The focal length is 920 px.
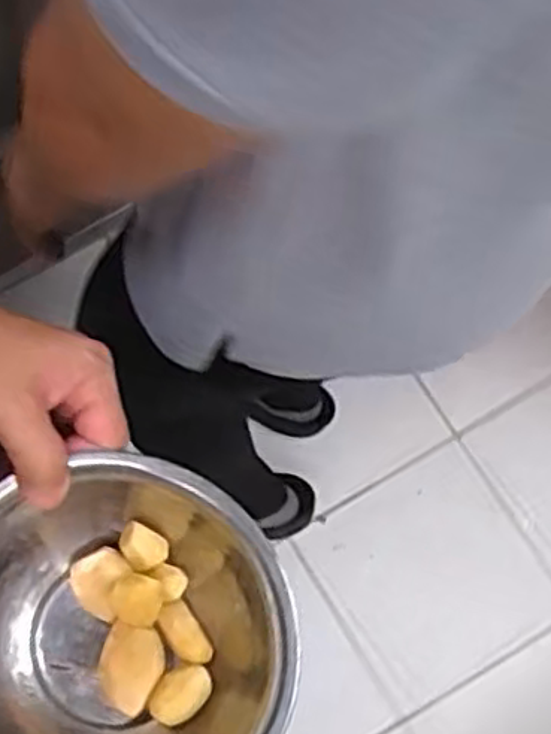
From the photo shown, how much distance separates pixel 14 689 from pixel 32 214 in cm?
31.2

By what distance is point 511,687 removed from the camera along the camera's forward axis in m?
1.342

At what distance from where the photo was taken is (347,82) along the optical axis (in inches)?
8.46

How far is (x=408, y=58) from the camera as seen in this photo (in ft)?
0.680

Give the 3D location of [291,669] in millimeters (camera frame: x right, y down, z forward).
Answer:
(6, 137, 418)

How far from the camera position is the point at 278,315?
52.3 centimetres

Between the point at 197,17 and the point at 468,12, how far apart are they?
6.0 cm

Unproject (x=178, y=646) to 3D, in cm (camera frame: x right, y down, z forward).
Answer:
(-5.0, 14.1, 45.6)

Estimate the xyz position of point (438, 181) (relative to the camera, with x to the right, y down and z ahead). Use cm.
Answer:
(6.3, -7.5, 38.5)

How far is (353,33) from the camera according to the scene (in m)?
0.201

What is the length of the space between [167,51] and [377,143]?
15.0 centimetres

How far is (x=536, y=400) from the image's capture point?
1.445 m

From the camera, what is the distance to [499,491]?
1.417 meters

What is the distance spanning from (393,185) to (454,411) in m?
1.058

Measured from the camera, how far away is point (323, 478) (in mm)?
1355

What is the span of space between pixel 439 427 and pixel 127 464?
40.41 inches

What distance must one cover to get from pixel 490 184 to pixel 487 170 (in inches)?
0.50

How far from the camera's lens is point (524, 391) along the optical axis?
1.444 metres
